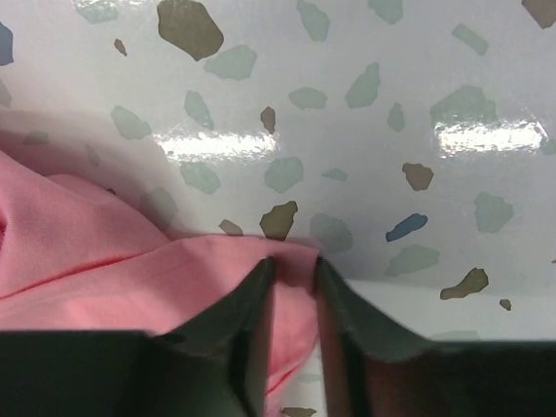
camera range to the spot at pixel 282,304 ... 0.157 metres
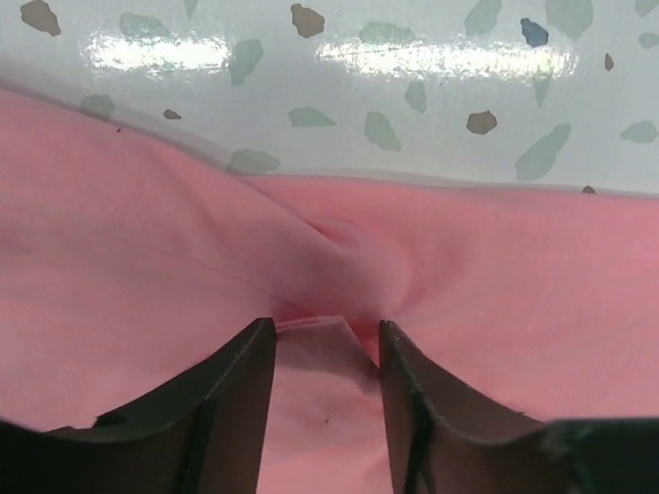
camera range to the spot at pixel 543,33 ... 0.142 metres
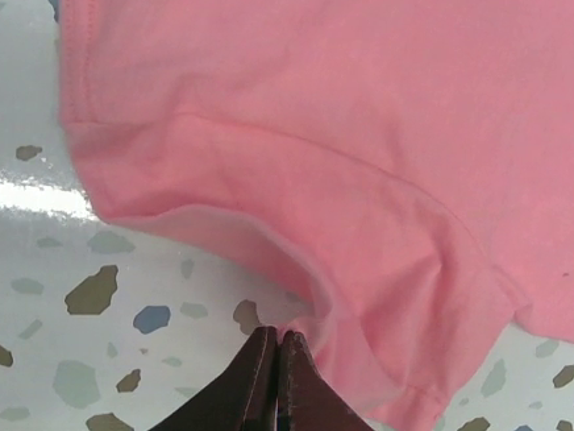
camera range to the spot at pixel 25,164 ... 0.188 metres
